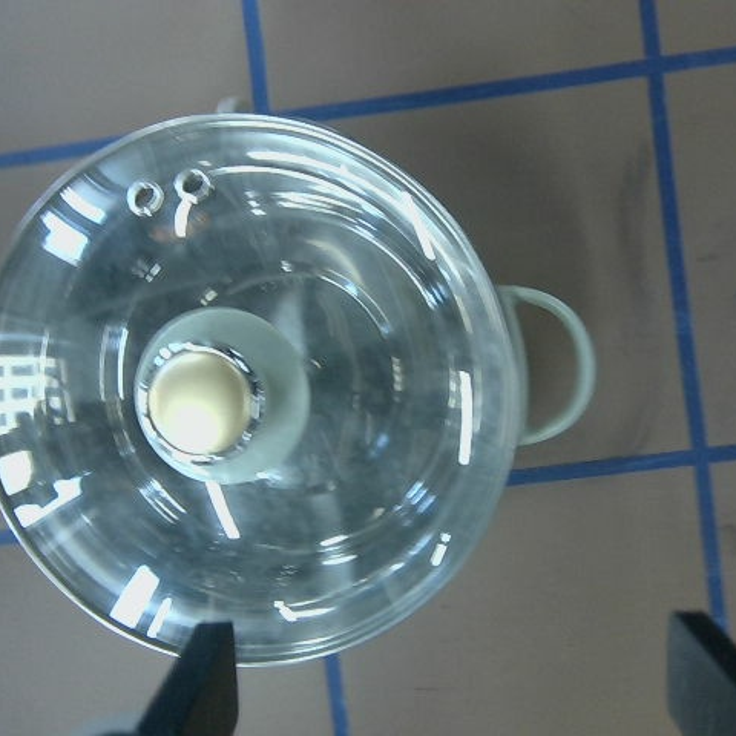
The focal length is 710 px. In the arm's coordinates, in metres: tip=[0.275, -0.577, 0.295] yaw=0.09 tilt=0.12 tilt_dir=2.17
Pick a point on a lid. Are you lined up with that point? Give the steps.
Lid: at (247, 413)
Going straight down, the gripper lands at: (442, 496)
Error right in the image ≈ -0.072 m
Error up in the image ≈ 0.044 m
Image right, in the arm's axes = (cos(yaw), sin(yaw)) = (cos(0.09), sin(0.09)) = (0.996, 0.090)
Image up, in the arm's axes = (-sin(yaw), cos(yaw)) = (-0.090, 0.996)
Move = error right · image right + error up · image up = -0.072 · (0.996, 0.090) + 0.044 · (-0.090, 0.996) = (-0.076, 0.037) m
Target = tip + move = (0.275, -0.577) + (-0.076, 0.037) = (0.199, -0.540) m
Distance to move = √((-0.076)² + 0.037²) = 0.085 m
Lined up (within 0.02 m)? 0.085 ≥ 0.02, so no
